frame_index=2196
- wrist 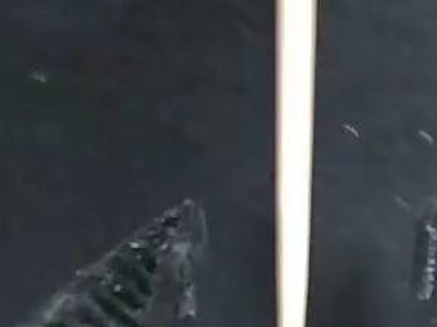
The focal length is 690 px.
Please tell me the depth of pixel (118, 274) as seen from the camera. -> Approximately 4.3 inches.
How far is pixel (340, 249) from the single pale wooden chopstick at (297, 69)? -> Approximately 1.7 inches.
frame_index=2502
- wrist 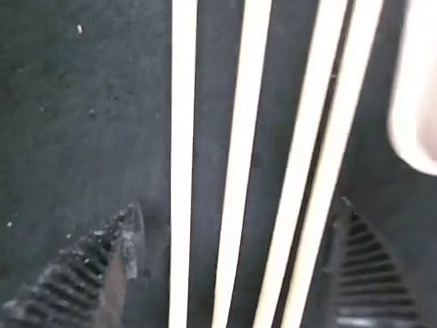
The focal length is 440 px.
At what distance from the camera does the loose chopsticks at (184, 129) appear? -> Approximately 4.9 inches.
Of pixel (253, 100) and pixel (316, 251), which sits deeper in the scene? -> Pixel (316, 251).
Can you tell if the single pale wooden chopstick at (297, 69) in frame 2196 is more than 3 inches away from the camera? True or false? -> True.
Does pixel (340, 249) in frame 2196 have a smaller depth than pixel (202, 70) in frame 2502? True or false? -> False.
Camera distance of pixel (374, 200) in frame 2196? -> Approximately 6.1 inches.
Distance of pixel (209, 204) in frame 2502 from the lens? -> Approximately 5.4 inches.
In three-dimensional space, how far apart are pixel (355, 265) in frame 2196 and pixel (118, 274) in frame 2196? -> Approximately 2.7 inches.
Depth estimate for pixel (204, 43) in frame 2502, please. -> Approximately 4.7 inches.
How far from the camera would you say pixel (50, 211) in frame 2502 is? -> Approximately 5.1 inches.
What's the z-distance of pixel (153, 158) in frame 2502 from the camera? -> Approximately 5.1 inches.
